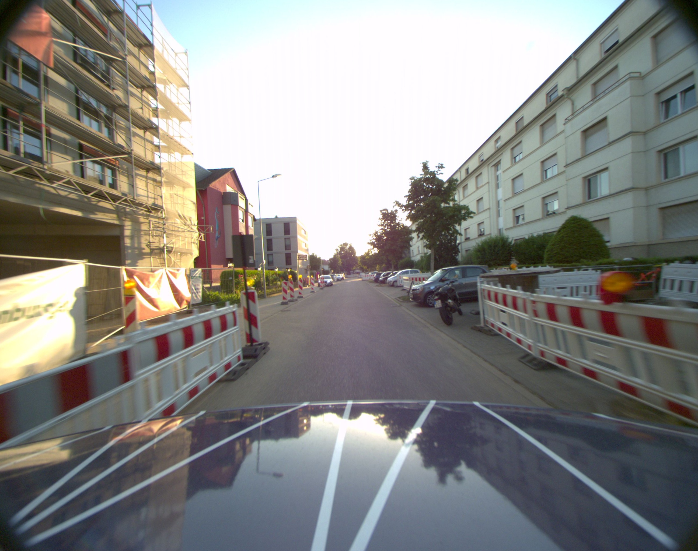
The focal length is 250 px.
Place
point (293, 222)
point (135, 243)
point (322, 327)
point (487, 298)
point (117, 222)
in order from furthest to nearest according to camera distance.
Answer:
point (293, 222), point (135, 243), point (117, 222), point (322, 327), point (487, 298)

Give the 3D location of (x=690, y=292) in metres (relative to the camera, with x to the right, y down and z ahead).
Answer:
(9.08, 0.37, 6.54)

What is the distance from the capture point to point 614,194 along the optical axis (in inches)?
563

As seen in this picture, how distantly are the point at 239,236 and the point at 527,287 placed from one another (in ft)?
84.8

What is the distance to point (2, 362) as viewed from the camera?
125 inches

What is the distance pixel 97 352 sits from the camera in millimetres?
5933

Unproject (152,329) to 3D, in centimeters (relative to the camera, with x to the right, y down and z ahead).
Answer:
(-691, 178, 856)

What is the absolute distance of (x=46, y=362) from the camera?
3.81 m

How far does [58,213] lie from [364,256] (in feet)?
200

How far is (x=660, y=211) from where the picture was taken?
12850 mm

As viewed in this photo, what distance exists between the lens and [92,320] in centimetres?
546

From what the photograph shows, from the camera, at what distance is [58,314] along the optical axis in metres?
4.06

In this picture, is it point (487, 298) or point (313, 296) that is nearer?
point (487, 298)

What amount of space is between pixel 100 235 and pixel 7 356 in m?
10.8

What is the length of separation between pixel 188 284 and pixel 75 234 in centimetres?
547

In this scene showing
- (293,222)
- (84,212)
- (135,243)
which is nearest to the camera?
(84,212)

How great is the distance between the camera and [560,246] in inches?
499

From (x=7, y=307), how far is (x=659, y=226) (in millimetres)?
23240

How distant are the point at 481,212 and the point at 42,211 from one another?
35.0 metres

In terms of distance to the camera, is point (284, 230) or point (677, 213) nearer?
point (677, 213)

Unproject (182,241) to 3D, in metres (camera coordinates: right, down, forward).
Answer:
(-9.29, -2.03, 13.60)

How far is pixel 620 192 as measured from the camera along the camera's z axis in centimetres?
1394

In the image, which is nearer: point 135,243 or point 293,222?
point 135,243
